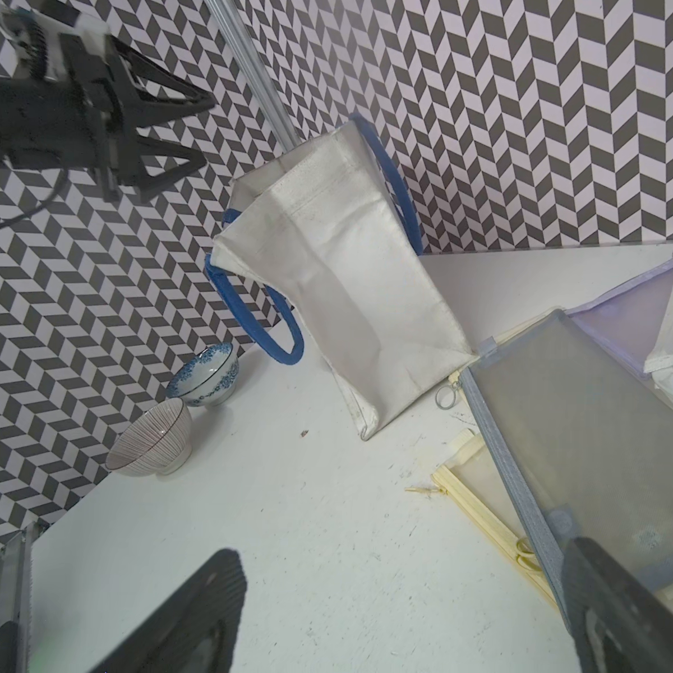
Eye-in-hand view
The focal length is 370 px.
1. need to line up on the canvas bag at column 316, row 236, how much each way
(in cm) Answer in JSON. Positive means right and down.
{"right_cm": -5.7, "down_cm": -2.6}
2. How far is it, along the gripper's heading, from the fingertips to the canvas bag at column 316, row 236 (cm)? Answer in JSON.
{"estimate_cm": 26.8}
